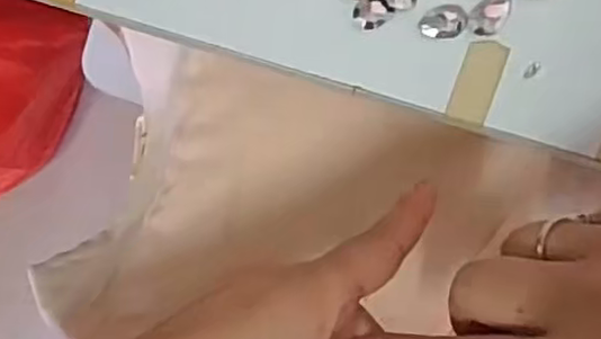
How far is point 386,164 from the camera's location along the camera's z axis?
1.182 ft

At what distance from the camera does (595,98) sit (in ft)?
0.974

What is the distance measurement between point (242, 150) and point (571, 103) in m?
0.162

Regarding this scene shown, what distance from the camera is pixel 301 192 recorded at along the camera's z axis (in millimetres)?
372

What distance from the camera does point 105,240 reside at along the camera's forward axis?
49.4 centimetres

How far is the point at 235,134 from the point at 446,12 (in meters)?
0.136

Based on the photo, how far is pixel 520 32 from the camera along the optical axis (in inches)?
11.78

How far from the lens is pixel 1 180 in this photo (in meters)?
0.753

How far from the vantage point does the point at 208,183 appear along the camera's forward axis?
0.397 meters

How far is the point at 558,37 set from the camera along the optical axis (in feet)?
0.980

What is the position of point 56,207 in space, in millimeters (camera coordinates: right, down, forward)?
(-296, 46, 838)

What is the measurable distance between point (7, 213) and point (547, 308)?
0.768 meters

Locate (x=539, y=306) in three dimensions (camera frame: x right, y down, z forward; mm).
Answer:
(61, 36, 196)

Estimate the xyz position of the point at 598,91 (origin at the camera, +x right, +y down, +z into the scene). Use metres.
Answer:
(0.111, -0.028, 0.297)

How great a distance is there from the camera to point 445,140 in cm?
35.6

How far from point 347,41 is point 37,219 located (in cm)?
64.6

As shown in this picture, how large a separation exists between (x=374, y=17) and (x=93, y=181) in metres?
0.608

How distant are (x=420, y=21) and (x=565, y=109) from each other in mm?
65
